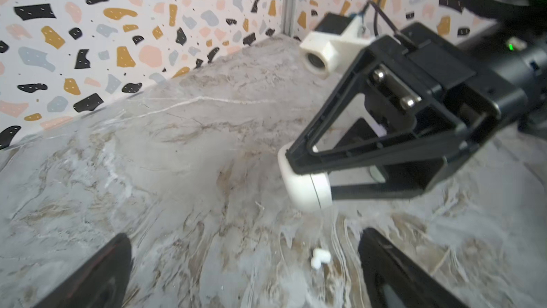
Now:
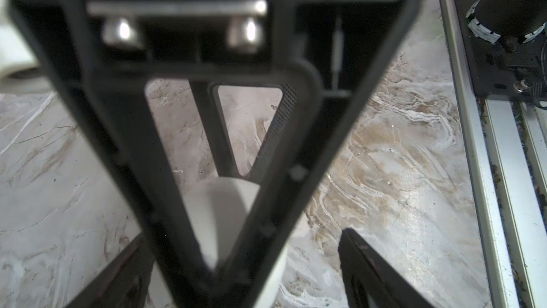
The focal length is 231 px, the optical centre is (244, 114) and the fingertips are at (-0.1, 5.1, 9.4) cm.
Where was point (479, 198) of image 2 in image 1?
out of view
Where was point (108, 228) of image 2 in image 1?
[194, 209]
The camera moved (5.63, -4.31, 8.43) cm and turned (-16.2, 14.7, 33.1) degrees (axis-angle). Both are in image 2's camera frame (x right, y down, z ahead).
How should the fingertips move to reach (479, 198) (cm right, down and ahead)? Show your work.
Same point in image 1: out of view, so can't triangulate
Depth: about 22.0 cm
Right of the camera: about 22.5 cm
Down from the camera: about 7.4 cm
Offset = (right, down, depth) - fingertips = (22.5, 7.4, 22.0) - (-0.1, 5.1, 9.4) = (22.6, 2.3, 12.6) cm
Between the fingers? no
